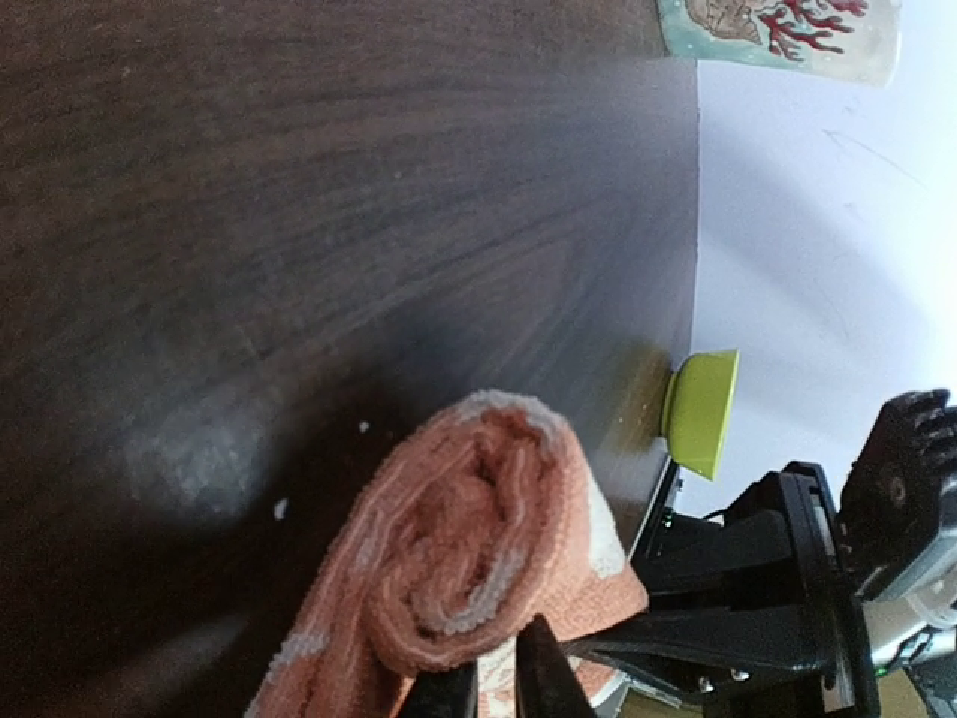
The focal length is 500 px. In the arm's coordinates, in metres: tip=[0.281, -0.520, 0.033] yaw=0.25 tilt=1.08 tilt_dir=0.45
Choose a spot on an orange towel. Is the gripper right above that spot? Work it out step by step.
Orange towel: at (480, 530)
Where the gripper would land: (398, 595)
Offset right in the image ~ -0.004 m
Offset up in the image ~ 0.029 m
Image right, in the arm's axes = (cos(yaw), sin(yaw)) = (cos(0.25), sin(0.25)) = (0.969, 0.247)
Image up, in the arm's axes = (-sin(yaw), cos(yaw)) = (-0.247, 0.969)
Move = offset right * image right + offset up * image up = -0.004 * (0.969, 0.247) + 0.029 * (-0.247, 0.969) = (-0.011, 0.027) m
New position = tip + move = (0.281, -0.520) + (-0.011, 0.027) = (0.270, -0.493) m
Distance to move = sqrt((-0.011)**2 + 0.027**2) = 0.029 m
Lined up (within 0.02 m)? 0.029 >= 0.02, so no
